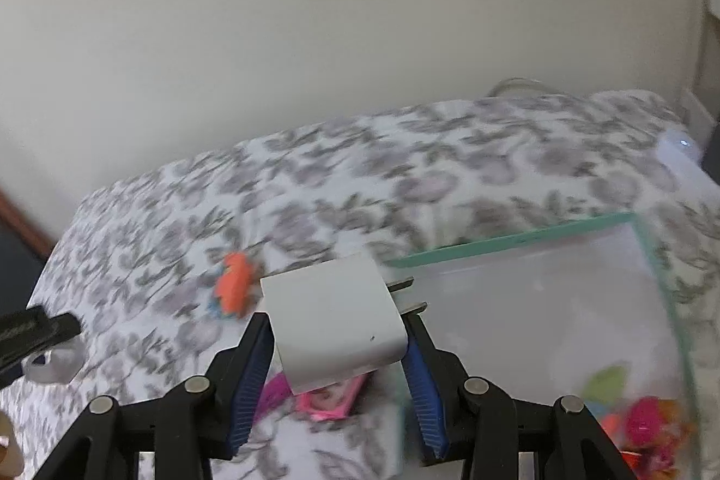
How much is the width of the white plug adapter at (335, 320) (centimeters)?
4.1 centimeters

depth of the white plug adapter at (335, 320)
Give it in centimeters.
10.5 centimeters

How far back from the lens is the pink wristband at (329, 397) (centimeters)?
25.2 centimeters

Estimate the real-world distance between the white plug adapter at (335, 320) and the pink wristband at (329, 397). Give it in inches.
7.2 inches

